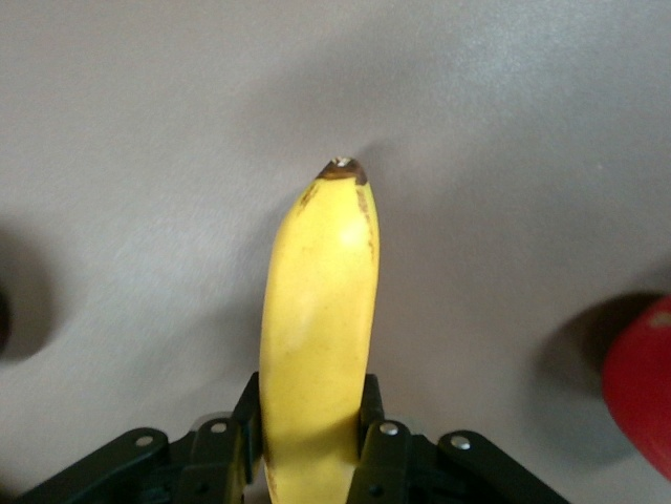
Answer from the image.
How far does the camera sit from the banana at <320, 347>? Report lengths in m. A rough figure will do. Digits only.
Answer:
0.13
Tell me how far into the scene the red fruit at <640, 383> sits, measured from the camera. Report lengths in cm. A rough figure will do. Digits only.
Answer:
14
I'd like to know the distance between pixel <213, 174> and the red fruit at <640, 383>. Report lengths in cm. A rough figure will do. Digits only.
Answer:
18
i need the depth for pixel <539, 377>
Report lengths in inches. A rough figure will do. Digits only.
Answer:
7
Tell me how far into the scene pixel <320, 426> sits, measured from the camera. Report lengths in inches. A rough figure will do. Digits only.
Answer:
5
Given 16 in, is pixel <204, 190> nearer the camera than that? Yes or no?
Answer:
Yes
